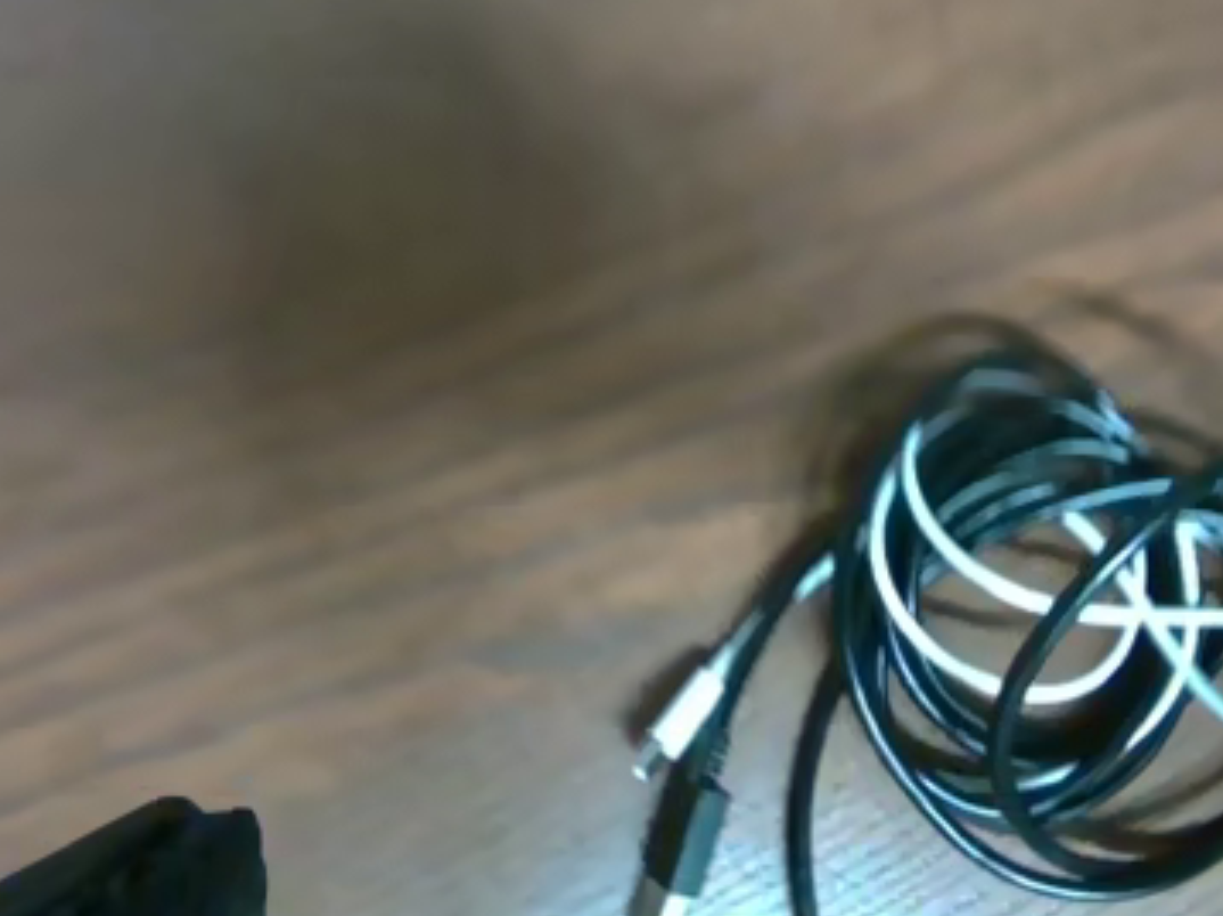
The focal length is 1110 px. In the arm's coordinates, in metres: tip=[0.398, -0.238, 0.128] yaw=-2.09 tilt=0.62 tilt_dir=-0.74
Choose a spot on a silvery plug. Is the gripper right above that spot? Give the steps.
Silvery plug: pixel (684, 852)
Going straight down, the gripper lands at: (663, 744)
Gap right in the picture ≈ 0.005 m
Gap up in the picture ≈ -0.020 m
Picture right, in the arm's axes = (cos(yaw), sin(yaw)) = (cos(-2.09), sin(-2.09)) = (-0.496, -0.868)
Picture up, in the arm's axes = (-sin(yaw), cos(yaw)) = (0.868, -0.496)
Move = gap right * picture right + gap up * picture up = 0.005 * (-0.496, -0.868) + (-0.020) * (0.868, -0.496) = (-0.020, 0.006) m
Goal = tip + move = (0.398, -0.238) + (-0.020, 0.006) = (0.378, -0.232) m
Length of the move = sqrt((-0.020)^2 + 0.006^2) = 0.021 m
Lined up (within 0.02 m)? 0.021 >= 0.02, so no
